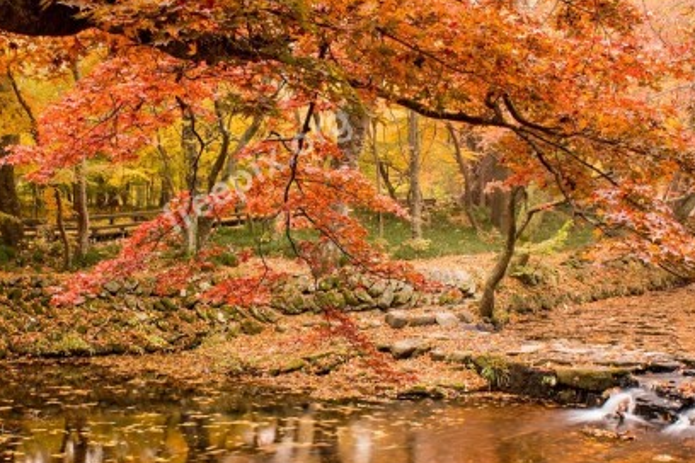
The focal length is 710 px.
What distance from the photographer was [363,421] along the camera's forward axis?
27.9 feet

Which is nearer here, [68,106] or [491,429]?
[68,106]

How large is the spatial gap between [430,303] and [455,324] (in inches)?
66.1

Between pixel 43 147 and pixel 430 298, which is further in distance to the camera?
pixel 430 298

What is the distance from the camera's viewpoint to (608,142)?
4560 mm

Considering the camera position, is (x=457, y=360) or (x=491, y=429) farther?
(x=457, y=360)

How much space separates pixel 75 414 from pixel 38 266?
789cm

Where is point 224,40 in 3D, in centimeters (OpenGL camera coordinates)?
(-69, 107, -395)

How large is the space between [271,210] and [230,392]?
3.61m

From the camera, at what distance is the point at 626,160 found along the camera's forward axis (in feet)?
15.2

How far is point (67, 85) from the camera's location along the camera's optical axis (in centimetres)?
1423

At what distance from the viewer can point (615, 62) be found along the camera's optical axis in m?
5.24

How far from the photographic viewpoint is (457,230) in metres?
24.0

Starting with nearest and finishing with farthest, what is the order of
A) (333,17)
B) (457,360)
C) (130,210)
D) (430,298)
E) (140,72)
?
(333,17)
(140,72)
(457,360)
(430,298)
(130,210)

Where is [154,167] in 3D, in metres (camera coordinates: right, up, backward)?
(-4.95, 1.63, -17.97)

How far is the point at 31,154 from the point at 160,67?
126 inches

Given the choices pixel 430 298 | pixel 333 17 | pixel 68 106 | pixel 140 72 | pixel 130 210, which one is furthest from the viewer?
pixel 130 210

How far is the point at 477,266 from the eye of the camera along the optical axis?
1775 cm

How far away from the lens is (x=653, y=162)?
463cm

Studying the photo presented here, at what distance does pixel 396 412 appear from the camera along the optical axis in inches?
350

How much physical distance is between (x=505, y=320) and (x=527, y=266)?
2.86 meters

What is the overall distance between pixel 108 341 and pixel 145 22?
31.0 feet

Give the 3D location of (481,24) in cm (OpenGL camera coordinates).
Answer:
(82, 128, -449)
